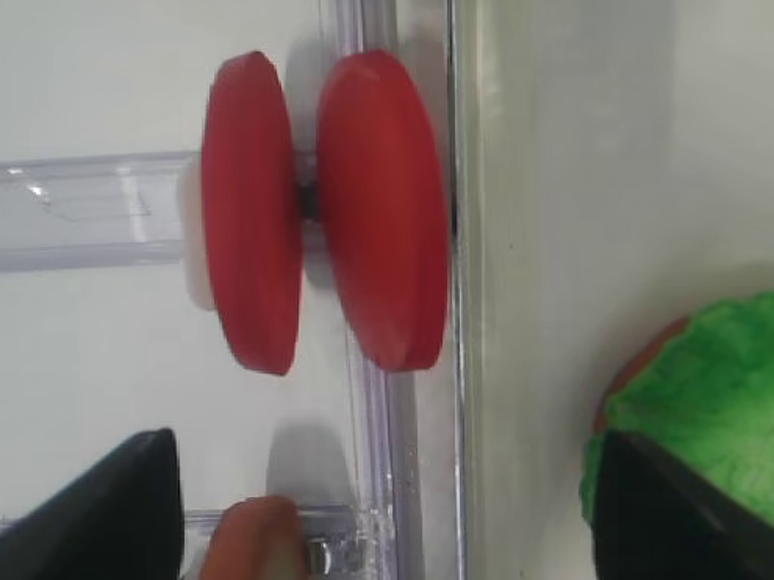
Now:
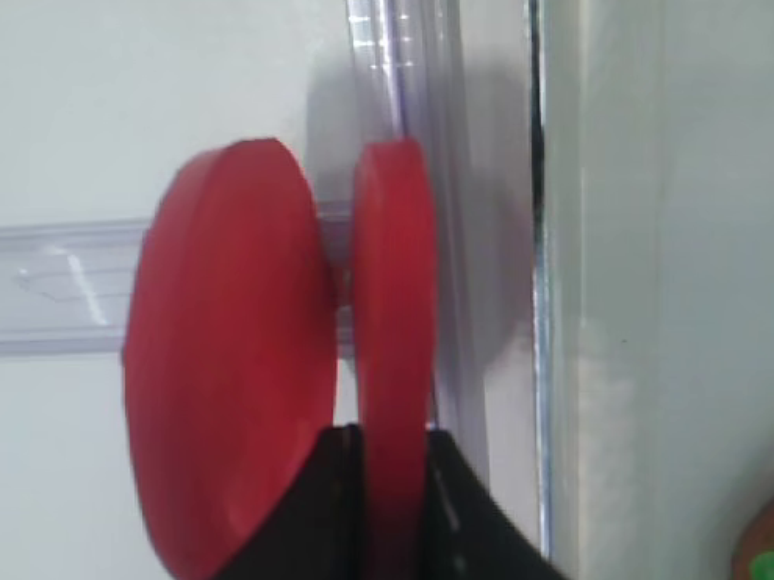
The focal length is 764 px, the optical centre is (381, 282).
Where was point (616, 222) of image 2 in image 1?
[503, 151]
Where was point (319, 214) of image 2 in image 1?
[293, 146]
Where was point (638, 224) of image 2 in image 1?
[518, 152]
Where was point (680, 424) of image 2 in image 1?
[553, 309]
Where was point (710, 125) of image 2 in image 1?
[562, 81]
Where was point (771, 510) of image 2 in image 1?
[620, 374]
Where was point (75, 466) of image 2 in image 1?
[70, 373]
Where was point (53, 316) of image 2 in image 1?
[67, 234]
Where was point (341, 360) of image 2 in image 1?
[304, 267]
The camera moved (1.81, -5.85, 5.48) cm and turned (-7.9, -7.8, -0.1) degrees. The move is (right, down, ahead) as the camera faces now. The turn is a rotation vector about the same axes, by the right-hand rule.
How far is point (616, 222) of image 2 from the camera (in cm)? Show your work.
Match in image 1: (503, 151)
Lens distortion: small
Without the rotation = (503, 151) rotated by (7.9, 7.8, 0.1) degrees = (620, 33)
Parallax in y = 33 - 222 = -189 px
Pixels from centre = 33 - 282 = -249 px
Depth = (focal length · move down - pixels from centre · move ahead) / parallax = (764 · (-5.85) - (-249) · 5.48) / (-189) = (-4469.4 - (-1364.52)) / (-189) = -3104.88 / (-189) = 16.4 cm
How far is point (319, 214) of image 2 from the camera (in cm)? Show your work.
Match in image 1: (293, 146)
Lens distortion: small
Without the rotation = (293, 146) rotated by (7.9, 7.8, 0.1) degrees = (397, 35)
Parallax in y = 35 - 214 = -179 px
Pixels from centre = 35 - 282 = -247 px
Depth = (focal length · move down - pixels from centre · move ahead) / parallax = (764 · (-5.85) - (-247) · 5.48) / (-179) = (-4469.4 - (-1353.56)) / (-179) = -3115.84 / (-179) = 17.4 cm
